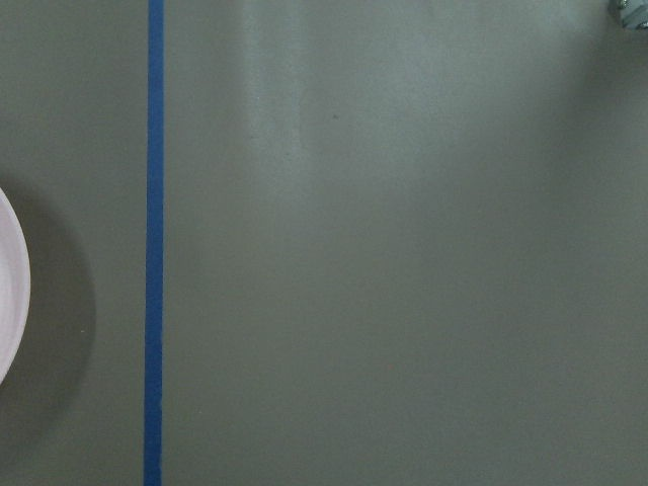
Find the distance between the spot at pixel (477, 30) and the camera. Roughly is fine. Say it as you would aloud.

Thirty-six centimetres.

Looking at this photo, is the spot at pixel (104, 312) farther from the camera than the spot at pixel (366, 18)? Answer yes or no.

No.

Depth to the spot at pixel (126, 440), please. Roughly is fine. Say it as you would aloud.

Twenty-seven centimetres.

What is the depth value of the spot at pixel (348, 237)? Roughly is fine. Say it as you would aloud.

Thirty-two centimetres.

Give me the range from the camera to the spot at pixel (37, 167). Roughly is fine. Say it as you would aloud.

Twenty-eight centimetres.

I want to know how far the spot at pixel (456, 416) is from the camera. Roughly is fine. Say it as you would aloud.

Thirty-one centimetres.

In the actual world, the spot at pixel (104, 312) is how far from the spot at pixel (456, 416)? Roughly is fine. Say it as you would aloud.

Twenty-three centimetres.

